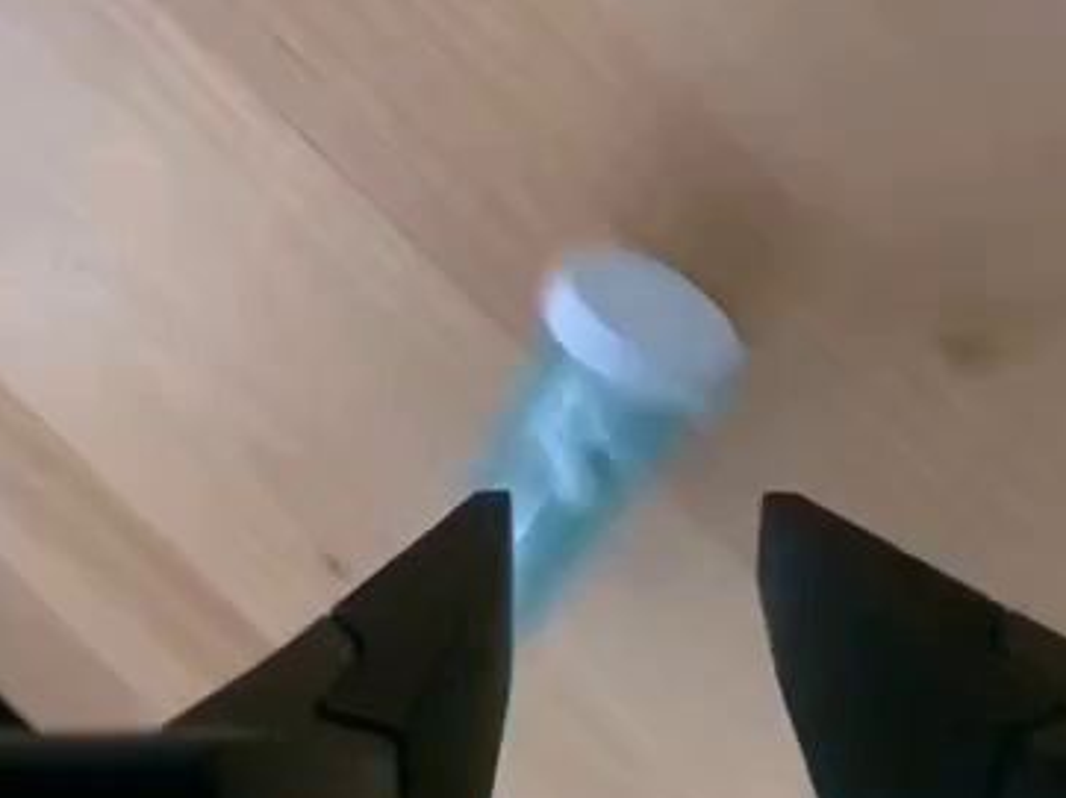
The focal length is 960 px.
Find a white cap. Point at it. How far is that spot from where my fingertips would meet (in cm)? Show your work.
Where the fingertips would meet: at (652, 534), depth ~ 10.9 cm
White cap: at (631, 316), depth ~ 13.5 cm
Forward = object depth - fingertip depth = 13.5 - 10.9 = 2.6 cm
Right of the fingertips ~ 0.0 cm
Down from the fingertips ~ -2.6 cm
Distance = sqrt(forward**2 + right**2 + down**2) = sqrt(2.6**2 + 0.0**2 + (-2.6)**2) = 3.7 cm
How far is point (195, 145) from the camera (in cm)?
16.1
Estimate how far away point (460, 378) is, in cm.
16.0
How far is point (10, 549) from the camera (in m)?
0.223
